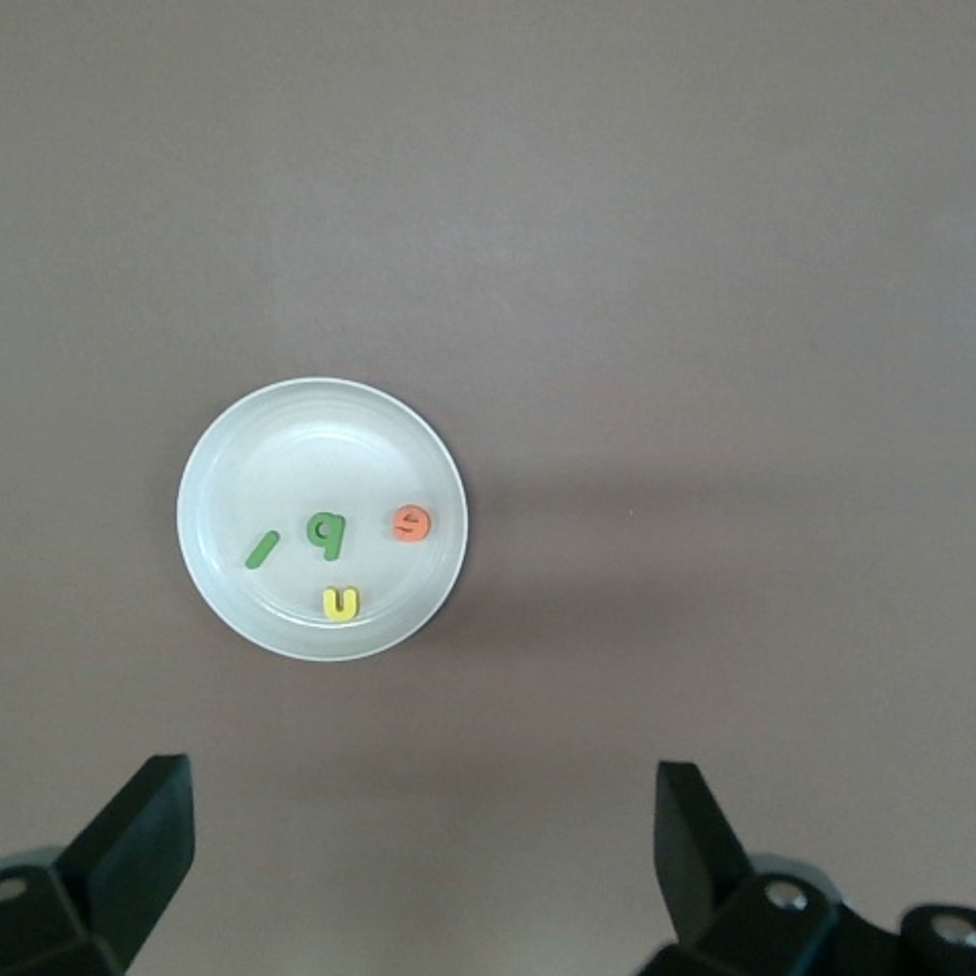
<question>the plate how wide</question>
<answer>7.8 in</answer>
